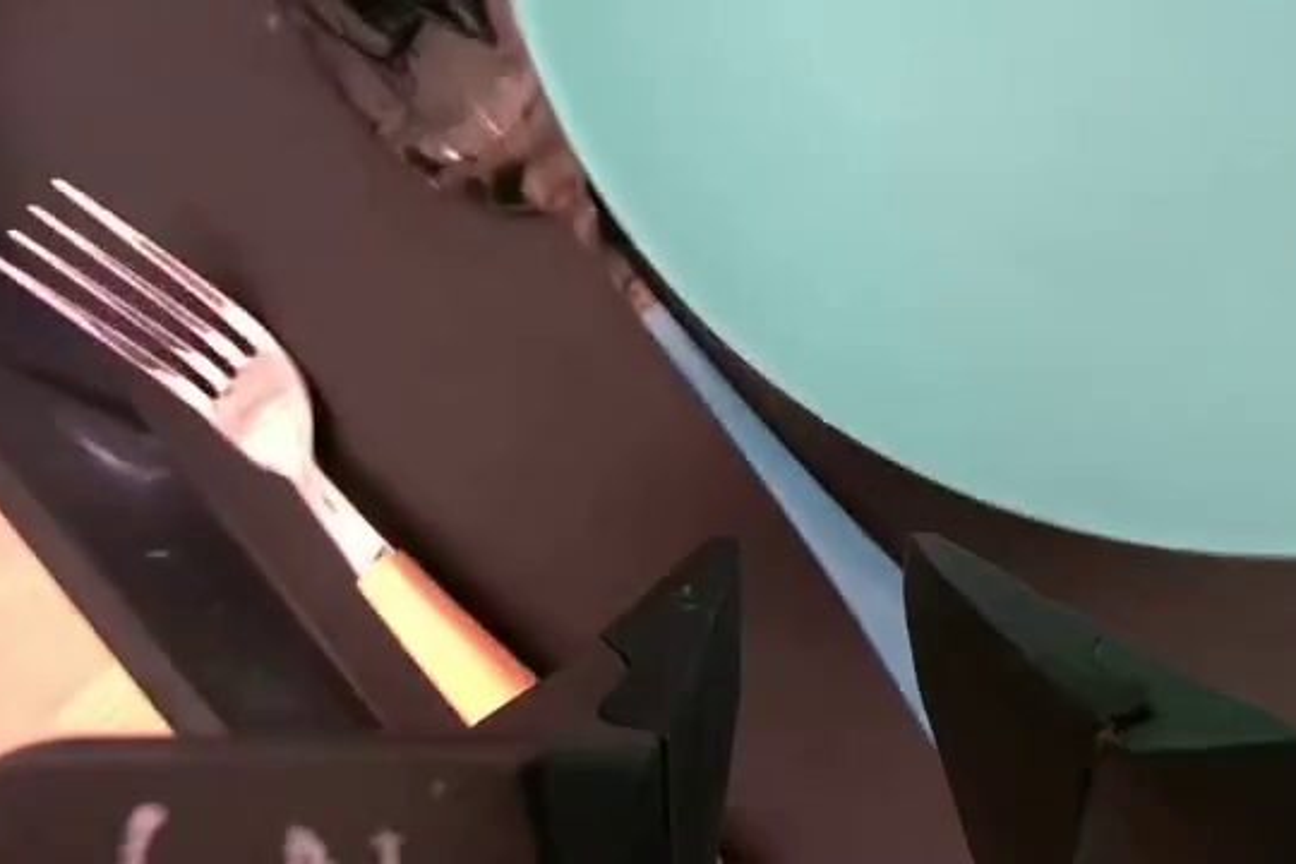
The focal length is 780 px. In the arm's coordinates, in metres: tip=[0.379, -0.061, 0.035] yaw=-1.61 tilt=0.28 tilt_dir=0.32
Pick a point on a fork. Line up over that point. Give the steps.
Fork: at (243, 409)
Where the gripper would land: (827, 518)
Error right in the picture ≈ -0.126 m
Error up in the picture ≈ 0.020 m
Picture right, in the arm's axes = (cos(yaw), sin(yaw)) = (cos(-1.61), sin(-1.61)) = (-0.039, -0.999)
Picture up, in the arm's axes = (-sin(yaw), cos(yaw)) = (0.999, -0.039)
Move = error right × picture right + error up × picture up = -0.126 × (-0.039, -0.999) + 0.020 × (0.999, -0.039) = (0.025, 0.125) m
Goal = tip + move = (0.379, -0.061) + (0.025, 0.125) = (0.404, 0.064) m
Length of the move = √(0.025² + 0.125²) = 0.127 m
Lined up before moving (within 0.02 m)? 0.127 ≥ 0.02, so no
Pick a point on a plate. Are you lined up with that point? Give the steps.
Plate: at (1059, 241)
Where the gripper would land: (827, 518)
Error right in the picture ≈ 0.041 m
Error up in the picture ≈ 0.052 m
Picture right, in the arm's axes = (cos(yaw), sin(yaw)) = (cos(-1.61), sin(-1.61)) = (-0.039, -0.999)
Picture up, in the arm's axes = (-sin(yaw), cos(yaw)) = (0.999, -0.039)
Move = error right × picture right + error up × picture up = 0.041 × (-0.039, -0.999) + 0.052 × (0.999, -0.039) = (0.050, -0.043) m
Goal = tip + move = (0.379, -0.061) + (0.050, -0.043) = (0.429, -0.104) m
Length of the move = √(0.050² + (-0.043)²) = 0.066 m
Lined up (within 0.02 m)? 0.066 ≥ 0.02, so no
